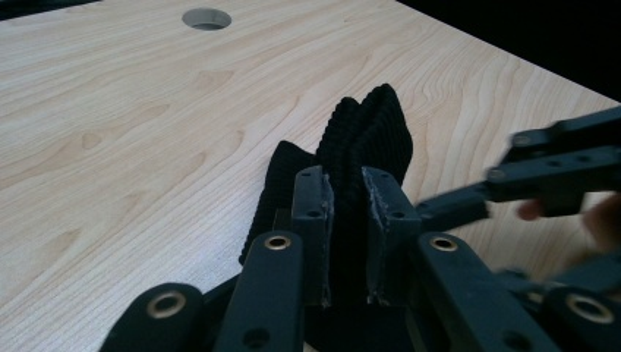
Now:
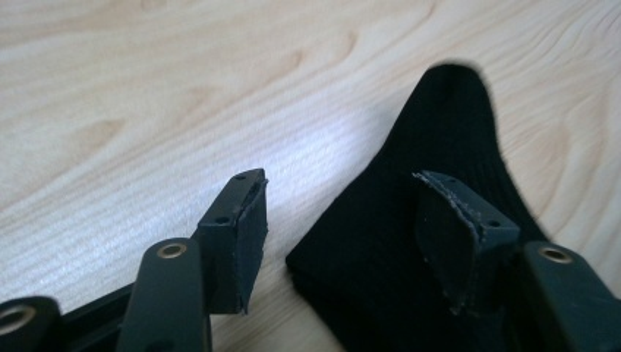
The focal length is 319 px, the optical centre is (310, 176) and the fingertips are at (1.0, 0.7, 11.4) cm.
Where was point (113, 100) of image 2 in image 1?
[71, 217]
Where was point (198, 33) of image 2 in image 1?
[127, 156]
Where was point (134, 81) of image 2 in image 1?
[84, 200]
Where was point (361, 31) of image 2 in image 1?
[246, 127]
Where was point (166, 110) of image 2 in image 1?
[111, 214]
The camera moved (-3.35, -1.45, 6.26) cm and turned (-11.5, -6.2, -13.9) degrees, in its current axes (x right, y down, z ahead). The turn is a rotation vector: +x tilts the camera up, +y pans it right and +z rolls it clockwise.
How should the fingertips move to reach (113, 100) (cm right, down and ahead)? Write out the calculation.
Same point in image 1: (71, 217)
Lens distortion: small, but the parallax is too slight for a reliable depth
Depth by eye ~ 12.2 cm
Right of the camera = (x - centre x) * depth / focal length = (113 - 310) * 12.2 / 319 = -7.5 cm
Down from the camera = (y - centre y) * depth / focal length = (100 - 176) * 12.2 / 319 = -2.9 cm
From the fingertips = (right, down, depth) - fingertips = (-7.5, -2.9, 12.2) - (1.0, 0.7, 11.4) = (-8.5, -3.6, 0.8) cm
If I closed now, would that point be between the fingertips? no
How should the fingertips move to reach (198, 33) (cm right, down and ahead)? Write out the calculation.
Same point in image 1: (127, 156)
Lens distortion: small
With the camera's turn undone = (127, 156) rotated by (11.5, 6.2, 13.9) degrees = (181, 54)
Parallax in y = 54 - 33 = 21 px
Pixels from centre = 54 - 176 = -122 px
Depth = (focal length * move down - pixels from centre * move ahead) / parallax = (319 * (-1.45) - (-122) * 6.26) / 21 = (-462.55 - (-763.72)) / 21 = 301.17 / 21 = 14.3 cm
Right of the camera = (x - centre x) * depth / focal length = (198 - 310) * 14.3 / 319 = -5.0 cm
Down from the camera = (y - centre y) * depth / focal length = (33 - 176) * 14.3 / 319 = -6.4 cm
From the fingertips = (right, down, depth) - fingertips = (-5.0, -6.4, 14.3) - (1.0, 0.7, 11.4) = (-6.0, -7.1, 2.9) cm
If I closed now, would that point be between the fingertips? no
